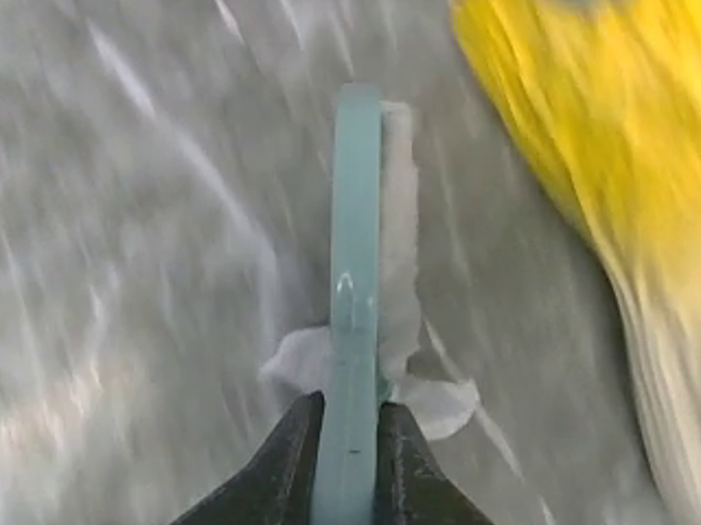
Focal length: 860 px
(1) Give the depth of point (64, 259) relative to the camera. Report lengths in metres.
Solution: ~0.279 m
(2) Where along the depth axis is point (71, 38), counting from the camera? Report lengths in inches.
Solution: ~11.3 in
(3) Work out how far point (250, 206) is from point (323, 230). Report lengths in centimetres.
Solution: ~2.6 cm
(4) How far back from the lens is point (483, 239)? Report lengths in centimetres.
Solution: ~30.6 cm
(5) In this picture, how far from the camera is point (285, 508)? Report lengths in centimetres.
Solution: ~9.2 cm
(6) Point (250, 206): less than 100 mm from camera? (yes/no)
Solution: no
